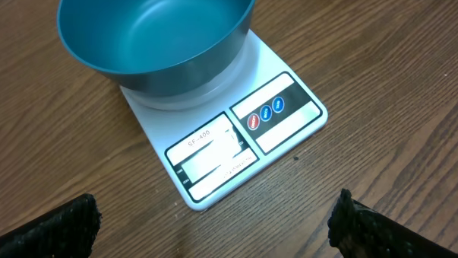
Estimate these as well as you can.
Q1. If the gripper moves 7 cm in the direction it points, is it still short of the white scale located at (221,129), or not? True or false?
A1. True

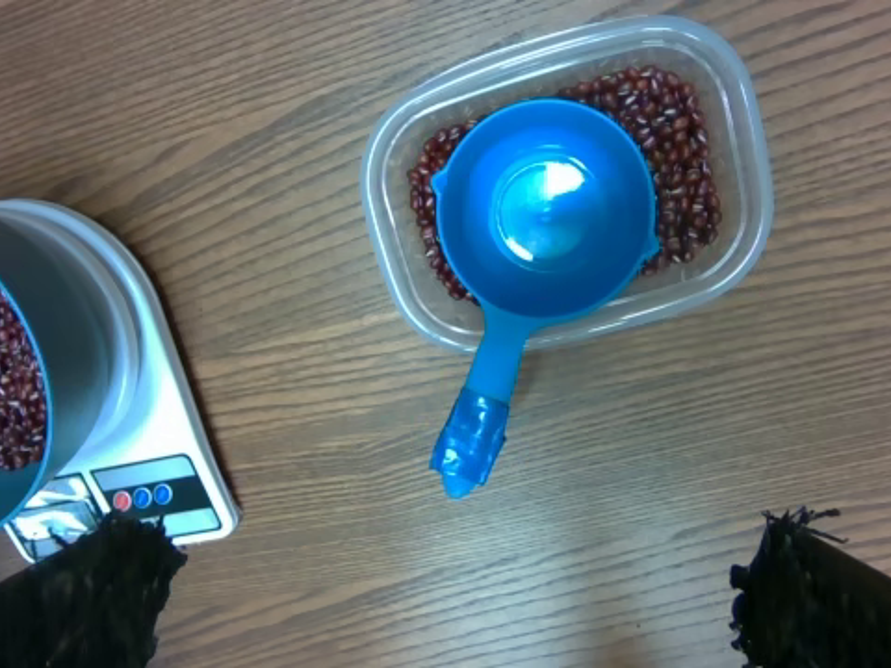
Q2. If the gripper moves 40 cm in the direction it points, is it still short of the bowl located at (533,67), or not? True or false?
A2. False

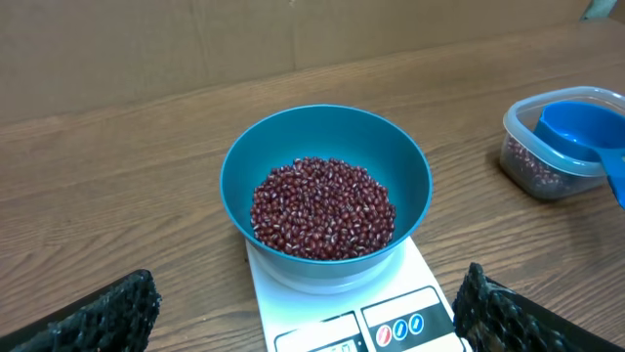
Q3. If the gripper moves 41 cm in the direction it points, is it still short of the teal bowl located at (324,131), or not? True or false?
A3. False

